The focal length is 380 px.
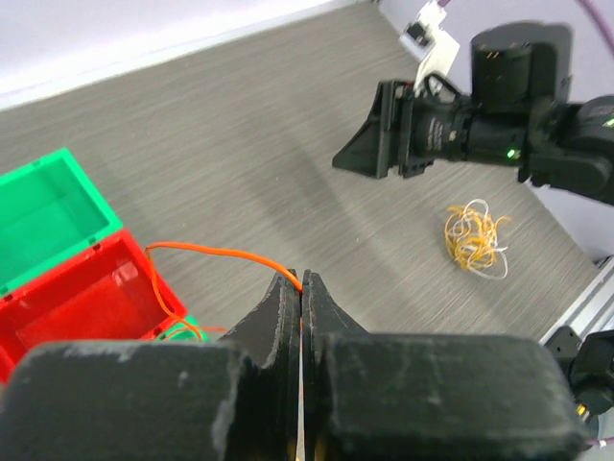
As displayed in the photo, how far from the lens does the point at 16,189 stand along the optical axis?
414 mm

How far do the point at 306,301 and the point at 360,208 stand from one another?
497mm

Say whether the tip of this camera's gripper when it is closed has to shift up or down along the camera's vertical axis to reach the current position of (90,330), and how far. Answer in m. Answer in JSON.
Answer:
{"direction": "down", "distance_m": 0.096}

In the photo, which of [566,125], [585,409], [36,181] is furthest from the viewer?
[585,409]

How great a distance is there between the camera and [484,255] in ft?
1.991

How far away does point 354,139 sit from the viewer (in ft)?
1.383

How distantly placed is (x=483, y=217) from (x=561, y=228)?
20.5cm

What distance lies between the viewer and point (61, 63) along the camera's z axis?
54.1 cm

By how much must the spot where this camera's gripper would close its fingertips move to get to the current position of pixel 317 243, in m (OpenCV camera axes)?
(0.017, -0.002, 0.403)

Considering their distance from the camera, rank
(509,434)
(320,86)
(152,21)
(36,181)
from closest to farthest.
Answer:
(509,434) < (36,181) < (152,21) < (320,86)

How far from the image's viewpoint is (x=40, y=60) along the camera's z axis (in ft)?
1.703

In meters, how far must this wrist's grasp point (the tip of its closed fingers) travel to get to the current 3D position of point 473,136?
0.273

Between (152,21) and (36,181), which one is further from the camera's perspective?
(152,21)

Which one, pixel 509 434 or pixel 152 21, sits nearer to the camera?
pixel 509 434

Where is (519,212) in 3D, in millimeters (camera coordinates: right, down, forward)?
(384, -36, 679)

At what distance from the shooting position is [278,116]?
619 millimetres

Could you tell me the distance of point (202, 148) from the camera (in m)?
0.561

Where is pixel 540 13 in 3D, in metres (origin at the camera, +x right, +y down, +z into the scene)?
(0.382, -0.359, 0.612)

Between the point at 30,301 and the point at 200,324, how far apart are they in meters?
0.180

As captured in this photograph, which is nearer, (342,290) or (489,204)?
(342,290)

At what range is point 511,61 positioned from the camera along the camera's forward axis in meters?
0.286

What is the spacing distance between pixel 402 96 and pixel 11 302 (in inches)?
16.83

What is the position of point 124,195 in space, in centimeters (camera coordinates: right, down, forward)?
(-24.7, -5.0, 50.4)

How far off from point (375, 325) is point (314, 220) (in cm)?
17.5

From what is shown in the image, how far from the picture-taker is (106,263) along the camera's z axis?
430 mm

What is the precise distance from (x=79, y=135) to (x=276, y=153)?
27.9cm

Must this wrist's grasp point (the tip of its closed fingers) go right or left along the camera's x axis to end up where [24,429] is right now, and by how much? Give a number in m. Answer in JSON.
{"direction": "left", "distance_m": 0.019}
